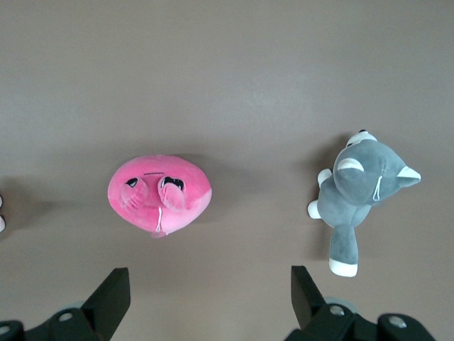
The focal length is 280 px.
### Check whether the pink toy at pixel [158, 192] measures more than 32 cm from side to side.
No

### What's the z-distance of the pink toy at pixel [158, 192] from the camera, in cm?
44.9

